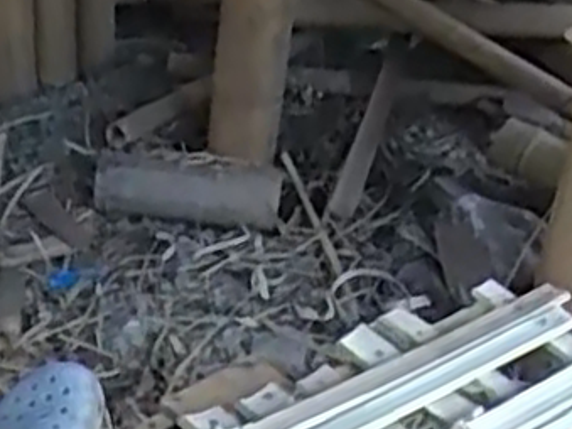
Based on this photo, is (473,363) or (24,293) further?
(24,293)

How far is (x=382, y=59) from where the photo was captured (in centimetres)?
193.5

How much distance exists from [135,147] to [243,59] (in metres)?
0.199

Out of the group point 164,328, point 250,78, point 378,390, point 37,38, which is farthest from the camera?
point 37,38

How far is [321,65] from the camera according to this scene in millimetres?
1817

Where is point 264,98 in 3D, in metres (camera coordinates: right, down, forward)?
(-0.030, -0.158, 1.491)

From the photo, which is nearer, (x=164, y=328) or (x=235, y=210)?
(x=164, y=328)

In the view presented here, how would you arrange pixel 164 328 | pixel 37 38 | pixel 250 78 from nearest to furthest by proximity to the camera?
pixel 164 328, pixel 250 78, pixel 37 38

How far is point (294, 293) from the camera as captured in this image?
1403 millimetres

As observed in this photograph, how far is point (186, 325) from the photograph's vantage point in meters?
1.333

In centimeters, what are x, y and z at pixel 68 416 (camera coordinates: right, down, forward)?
(-21.4, 19.8, 106.1)

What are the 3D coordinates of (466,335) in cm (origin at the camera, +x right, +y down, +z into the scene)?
(12.5, 8.4, 77.5)

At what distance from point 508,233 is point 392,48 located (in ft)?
1.991

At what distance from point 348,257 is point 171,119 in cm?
33.6

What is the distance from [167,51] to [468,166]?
0.557 meters

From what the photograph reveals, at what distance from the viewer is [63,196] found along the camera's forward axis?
1.508m

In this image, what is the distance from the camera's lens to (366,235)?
1547 millimetres

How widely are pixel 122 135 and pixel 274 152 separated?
216 mm

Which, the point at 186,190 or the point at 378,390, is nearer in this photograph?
the point at 378,390

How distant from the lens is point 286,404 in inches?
27.29

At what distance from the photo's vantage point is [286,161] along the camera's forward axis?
156.2 centimetres

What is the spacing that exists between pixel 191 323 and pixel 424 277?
33.9cm

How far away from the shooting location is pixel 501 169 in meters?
1.671
